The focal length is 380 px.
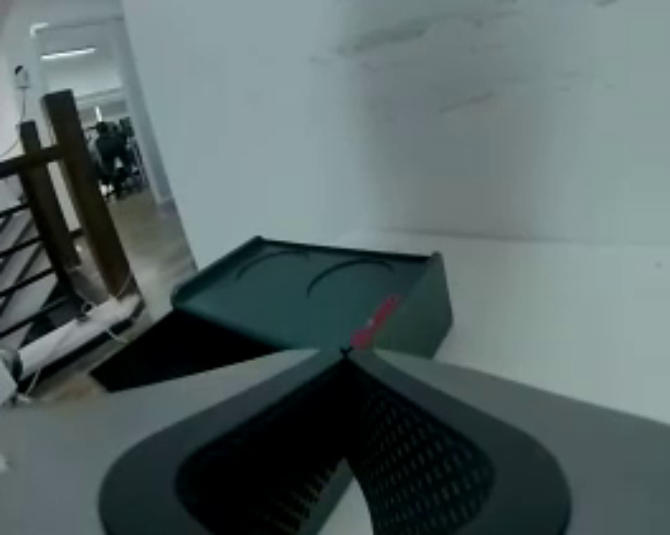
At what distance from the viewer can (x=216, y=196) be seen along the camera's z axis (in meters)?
0.833

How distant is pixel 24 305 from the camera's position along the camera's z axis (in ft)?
7.587

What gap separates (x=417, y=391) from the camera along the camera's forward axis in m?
0.091

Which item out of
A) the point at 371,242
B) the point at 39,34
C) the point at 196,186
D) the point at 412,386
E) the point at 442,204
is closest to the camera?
the point at 412,386

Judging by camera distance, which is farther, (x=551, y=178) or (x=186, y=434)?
(x=551, y=178)

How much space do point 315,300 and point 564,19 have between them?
38.0 centimetres

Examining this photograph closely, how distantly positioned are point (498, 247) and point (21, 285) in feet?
9.582

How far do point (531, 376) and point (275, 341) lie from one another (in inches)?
8.33

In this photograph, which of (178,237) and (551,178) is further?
(178,237)

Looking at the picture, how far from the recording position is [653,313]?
301mm

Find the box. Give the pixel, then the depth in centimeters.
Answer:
[315, 287], 37.5 centimeters

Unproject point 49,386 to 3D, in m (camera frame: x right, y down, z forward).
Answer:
(-1.394, 0.655, 1.704)

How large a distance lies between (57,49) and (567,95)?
15.541 ft

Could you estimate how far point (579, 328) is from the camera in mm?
324

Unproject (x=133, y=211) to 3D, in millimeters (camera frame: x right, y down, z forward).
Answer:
(-2358, -568, 4190)

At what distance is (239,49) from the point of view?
23.04 inches

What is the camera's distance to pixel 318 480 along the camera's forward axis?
0.108 meters

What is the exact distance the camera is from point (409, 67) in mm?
429
